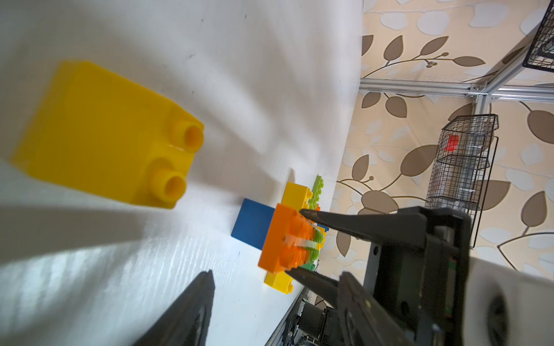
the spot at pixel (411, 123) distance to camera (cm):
76
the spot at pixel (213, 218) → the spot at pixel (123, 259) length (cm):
5
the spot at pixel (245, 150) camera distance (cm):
15
